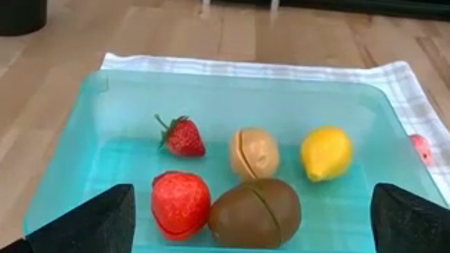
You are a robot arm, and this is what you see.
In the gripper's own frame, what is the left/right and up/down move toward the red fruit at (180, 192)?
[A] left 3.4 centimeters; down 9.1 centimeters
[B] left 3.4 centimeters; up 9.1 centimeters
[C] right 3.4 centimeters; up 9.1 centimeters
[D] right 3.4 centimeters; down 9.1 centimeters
A
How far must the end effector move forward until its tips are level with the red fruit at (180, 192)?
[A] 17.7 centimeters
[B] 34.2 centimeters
A
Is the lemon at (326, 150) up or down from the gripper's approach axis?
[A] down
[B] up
A
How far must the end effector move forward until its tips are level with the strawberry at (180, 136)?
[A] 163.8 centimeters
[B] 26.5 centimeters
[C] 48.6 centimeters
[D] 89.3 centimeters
B
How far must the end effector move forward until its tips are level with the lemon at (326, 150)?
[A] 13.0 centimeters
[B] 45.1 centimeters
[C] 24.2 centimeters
C
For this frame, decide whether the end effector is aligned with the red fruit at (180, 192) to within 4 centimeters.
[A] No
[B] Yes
A
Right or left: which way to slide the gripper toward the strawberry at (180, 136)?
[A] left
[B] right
A
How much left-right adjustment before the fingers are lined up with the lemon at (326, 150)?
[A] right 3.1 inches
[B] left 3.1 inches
A
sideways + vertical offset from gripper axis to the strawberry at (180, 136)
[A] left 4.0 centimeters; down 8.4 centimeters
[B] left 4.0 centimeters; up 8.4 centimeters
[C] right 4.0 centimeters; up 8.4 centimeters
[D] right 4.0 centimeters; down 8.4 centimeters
A
